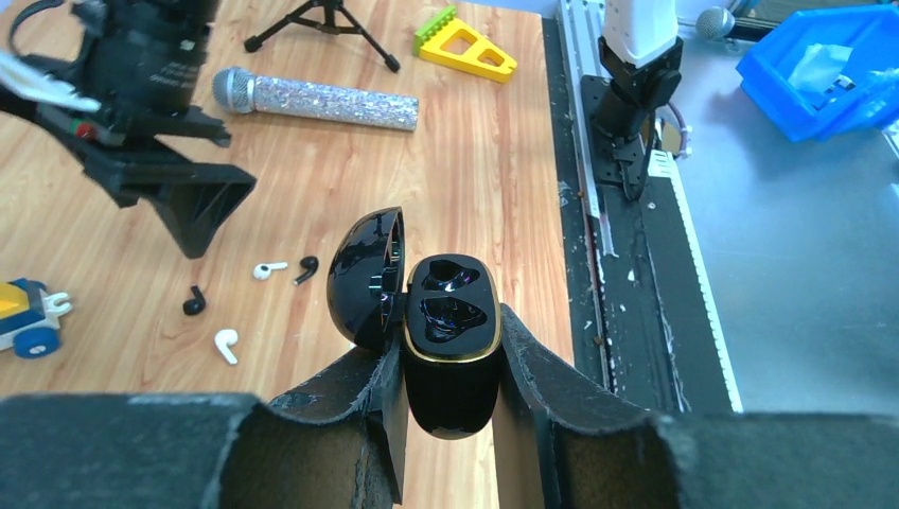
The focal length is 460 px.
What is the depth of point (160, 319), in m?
0.404
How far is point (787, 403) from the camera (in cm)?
45.2
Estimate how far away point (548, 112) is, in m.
0.624
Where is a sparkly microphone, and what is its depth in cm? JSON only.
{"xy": [245, 92], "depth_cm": 50.7}
